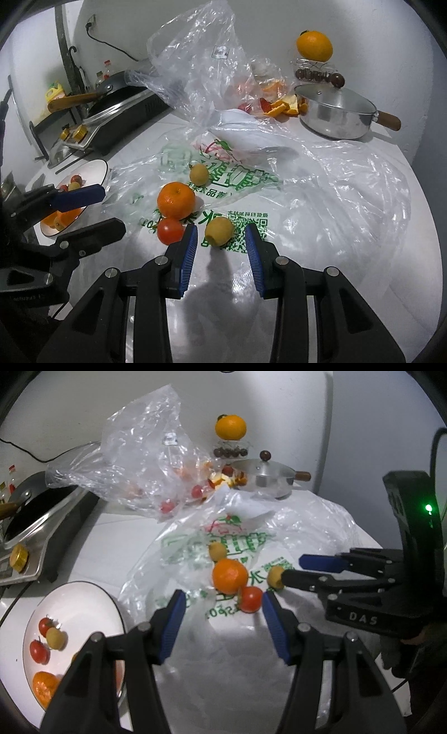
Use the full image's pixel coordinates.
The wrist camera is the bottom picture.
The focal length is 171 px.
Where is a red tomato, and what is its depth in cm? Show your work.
Position in the image: (250, 598)
Opposite edges: (248, 613), (252, 585)
Span in the image = √((252 - 248)² + (613 - 585)²) = 28 px
Actual span ≈ 2.8 cm
Depth = focal length × actual span / span in the image = 171 × 2.8 / 28 = 17.1 cm
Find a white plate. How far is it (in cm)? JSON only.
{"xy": [92, 597], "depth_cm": 14.9}
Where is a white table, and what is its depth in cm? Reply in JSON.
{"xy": [117, 544], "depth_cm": 25.7}
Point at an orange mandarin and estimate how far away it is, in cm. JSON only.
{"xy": [229, 576], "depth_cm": 17.2}
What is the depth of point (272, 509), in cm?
24.6
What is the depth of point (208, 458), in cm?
41.6
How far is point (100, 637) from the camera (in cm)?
6.2
